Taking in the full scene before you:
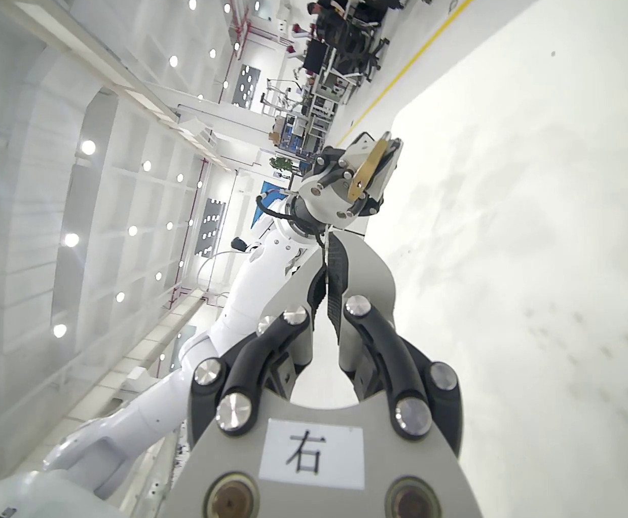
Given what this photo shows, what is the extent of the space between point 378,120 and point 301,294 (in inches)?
135.08

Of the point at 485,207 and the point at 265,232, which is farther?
the point at 265,232

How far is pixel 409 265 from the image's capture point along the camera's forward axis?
423 mm

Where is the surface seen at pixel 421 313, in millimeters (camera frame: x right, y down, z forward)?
(164, 82, 369)

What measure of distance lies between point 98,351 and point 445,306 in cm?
589.5

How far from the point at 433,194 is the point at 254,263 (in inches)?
12.27

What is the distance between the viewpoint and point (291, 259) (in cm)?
38.0

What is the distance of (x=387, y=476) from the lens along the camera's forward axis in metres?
0.050

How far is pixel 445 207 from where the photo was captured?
356mm

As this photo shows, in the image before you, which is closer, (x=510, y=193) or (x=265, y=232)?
(x=510, y=193)

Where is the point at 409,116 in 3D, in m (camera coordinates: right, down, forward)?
(0.215, -0.318, 0.518)

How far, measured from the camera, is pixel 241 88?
576.1 centimetres

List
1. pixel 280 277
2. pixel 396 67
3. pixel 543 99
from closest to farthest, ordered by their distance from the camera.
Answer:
pixel 543 99 < pixel 280 277 < pixel 396 67

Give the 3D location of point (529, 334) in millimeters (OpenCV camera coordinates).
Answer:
(195, 68, 213)

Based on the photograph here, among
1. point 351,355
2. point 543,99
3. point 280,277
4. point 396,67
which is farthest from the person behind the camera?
point 396,67

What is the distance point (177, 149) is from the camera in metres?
5.057

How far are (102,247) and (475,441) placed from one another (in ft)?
16.718

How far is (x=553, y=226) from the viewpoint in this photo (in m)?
0.207

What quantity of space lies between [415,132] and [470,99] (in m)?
0.144

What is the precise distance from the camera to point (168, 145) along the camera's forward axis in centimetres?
475.3

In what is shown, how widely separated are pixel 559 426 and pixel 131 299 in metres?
6.258

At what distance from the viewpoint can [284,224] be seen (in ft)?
1.126

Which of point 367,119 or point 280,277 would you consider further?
point 367,119
